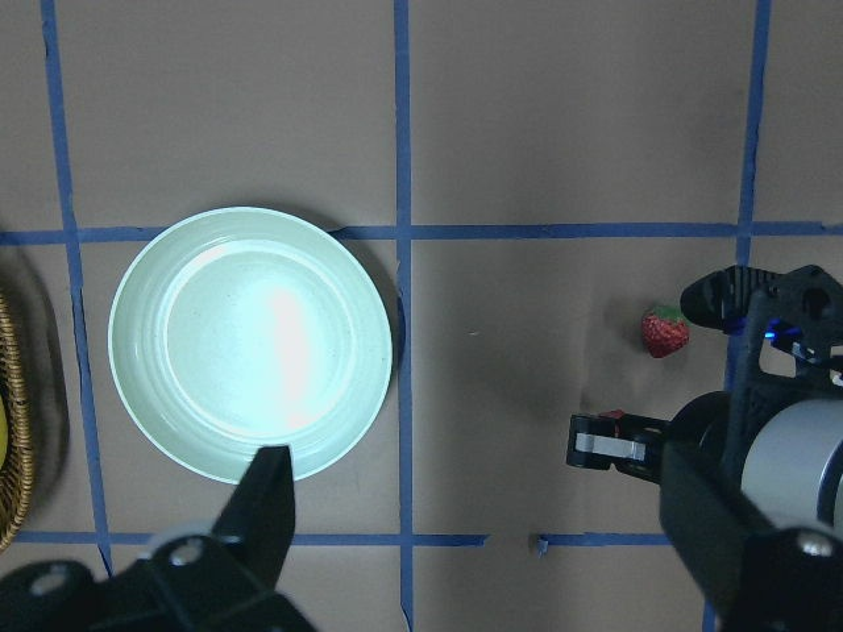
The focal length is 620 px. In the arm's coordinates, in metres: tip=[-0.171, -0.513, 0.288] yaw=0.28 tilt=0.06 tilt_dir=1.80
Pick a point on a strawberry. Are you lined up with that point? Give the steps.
Strawberry: at (665, 335)
Spot straight below the gripper: (456, 308)
Gap right in the image: about 0.139 m
Gap up in the image: about -0.015 m
Image right, in the arm's axes = (cos(yaw), sin(yaw)) = (cos(0.28), sin(0.28)) = (0.961, 0.276)
Image up, in the arm's axes = (-sin(yaw), cos(yaw)) = (-0.276, 0.961)
Move = gap right * image right + gap up * image up = 0.139 * (0.961, 0.276) + (-0.015) * (-0.276, 0.961) = (0.138, 0.024) m
New position = tip + move = (-0.171, -0.513) + (0.138, 0.024) = (-0.033, -0.489) m
Distance to move = sqrt(0.138^2 + 0.024^2) = 0.140 m
Lined up (within 0.02 m)? 0.140 >= 0.02, so no
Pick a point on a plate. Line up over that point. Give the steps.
Plate: at (250, 341)
Spot straight below the gripper: (456, 308)
Gap right in the image: about -0.148 m
Gap up in the image: about -0.021 m
Image right, in the arm's axes = (cos(yaw), sin(yaw)) = (cos(0.28), sin(0.28)) = (0.961, 0.276)
Image up, in the arm's axes = (-sin(yaw), cos(yaw)) = (-0.276, 0.961)
Move = gap right * image right + gap up * image up = -0.148 * (0.961, 0.276) + (-0.021) * (-0.276, 0.961) = (-0.136, -0.061) m
New position = tip + move = (-0.171, -0.513) + (-0.136, -0.061) = (-0.307, -0.574) m
Distance to move = sqrt((-0.136)^2 + (-0.061)^2) = 0.149 m
Already lined up (within 0.02 m)? 0.149 >= 0.02, so no
